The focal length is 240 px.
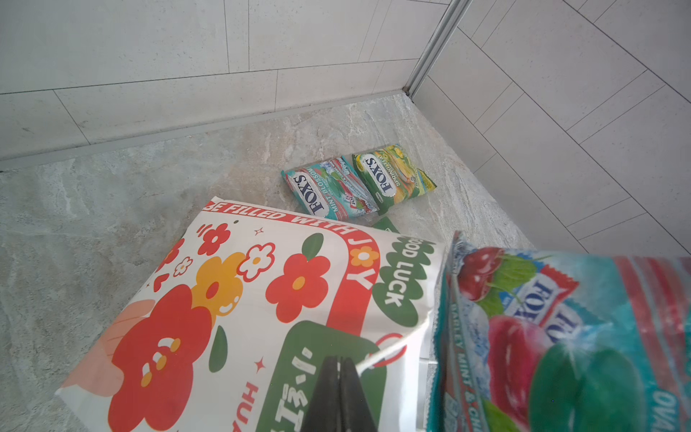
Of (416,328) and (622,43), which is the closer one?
(416,328)

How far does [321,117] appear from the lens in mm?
567

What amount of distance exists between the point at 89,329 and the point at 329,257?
0.317 m

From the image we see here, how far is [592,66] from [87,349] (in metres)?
0.929

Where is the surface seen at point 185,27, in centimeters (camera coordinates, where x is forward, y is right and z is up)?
(35.1, -21.5, 27.5)

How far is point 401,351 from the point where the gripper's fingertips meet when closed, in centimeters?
4.6

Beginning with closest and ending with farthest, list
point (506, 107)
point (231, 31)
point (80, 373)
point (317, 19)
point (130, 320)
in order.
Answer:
point (80, 373) < point (130, 320) < point (231, 31) < point (317, 19) < point (506, 107)

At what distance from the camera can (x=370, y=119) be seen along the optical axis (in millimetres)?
623

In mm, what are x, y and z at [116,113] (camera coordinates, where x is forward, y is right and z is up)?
(385, -347, 174)

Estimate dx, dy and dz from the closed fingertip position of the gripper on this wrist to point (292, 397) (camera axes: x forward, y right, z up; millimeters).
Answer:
(36, -22, -33)

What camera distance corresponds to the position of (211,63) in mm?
405

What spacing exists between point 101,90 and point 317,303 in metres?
0.449

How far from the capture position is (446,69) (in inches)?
27.30

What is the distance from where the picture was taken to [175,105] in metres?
0.427

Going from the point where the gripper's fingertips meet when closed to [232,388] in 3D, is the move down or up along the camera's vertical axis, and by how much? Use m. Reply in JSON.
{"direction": "down", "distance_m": 0.037}

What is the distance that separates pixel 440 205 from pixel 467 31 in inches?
17.43

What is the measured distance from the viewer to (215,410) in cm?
14.2

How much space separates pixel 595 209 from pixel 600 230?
0.048 m

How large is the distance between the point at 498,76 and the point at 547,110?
0.450ft

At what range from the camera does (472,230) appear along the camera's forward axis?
55.2 centimetres

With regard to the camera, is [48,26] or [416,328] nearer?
[416,328]

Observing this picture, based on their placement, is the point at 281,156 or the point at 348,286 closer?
the point at 348,286

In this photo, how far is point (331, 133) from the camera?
55.3 centimetres

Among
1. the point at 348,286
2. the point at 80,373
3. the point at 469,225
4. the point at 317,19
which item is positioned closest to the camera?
the point at 348,286

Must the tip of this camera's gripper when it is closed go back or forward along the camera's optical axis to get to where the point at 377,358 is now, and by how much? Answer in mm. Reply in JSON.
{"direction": "forward", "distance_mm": 29}

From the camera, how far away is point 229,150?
0.449 meters

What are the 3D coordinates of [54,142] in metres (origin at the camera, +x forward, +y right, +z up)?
(0.367, -0.423, 0.125)
